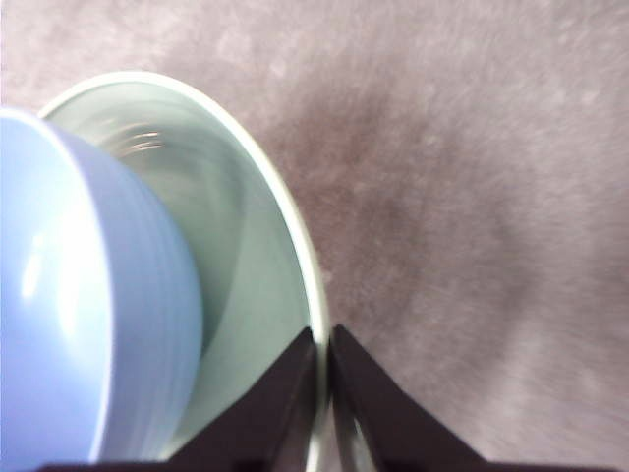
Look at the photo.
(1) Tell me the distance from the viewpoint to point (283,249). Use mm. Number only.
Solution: 146
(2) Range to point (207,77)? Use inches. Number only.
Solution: 12.7
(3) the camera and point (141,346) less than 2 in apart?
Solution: No
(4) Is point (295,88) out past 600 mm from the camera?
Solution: No
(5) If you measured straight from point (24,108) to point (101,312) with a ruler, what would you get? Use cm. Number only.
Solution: 39.8
